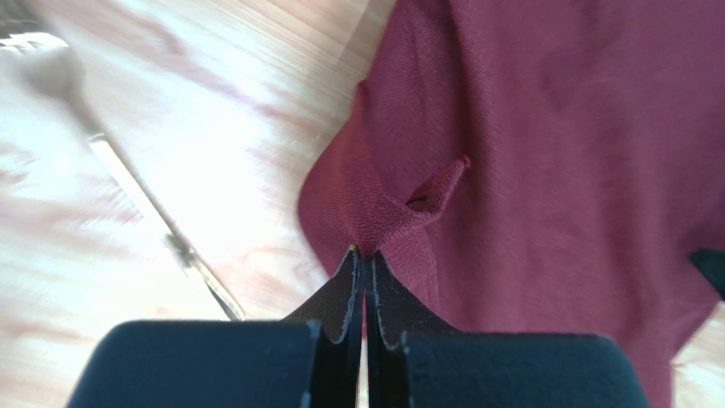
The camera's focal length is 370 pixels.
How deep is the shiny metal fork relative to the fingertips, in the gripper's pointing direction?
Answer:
8.3 centimeters.
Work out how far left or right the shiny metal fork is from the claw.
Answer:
Left by 15.5 centimeters.
